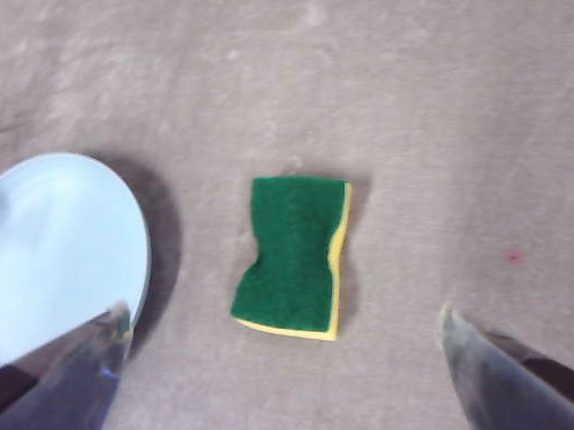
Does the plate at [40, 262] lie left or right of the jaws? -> Left
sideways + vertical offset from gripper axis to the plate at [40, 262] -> Left by 0.204 metres / down by 0.110 metres
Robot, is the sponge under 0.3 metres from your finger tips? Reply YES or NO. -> YES
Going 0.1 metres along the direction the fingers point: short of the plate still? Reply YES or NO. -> YES
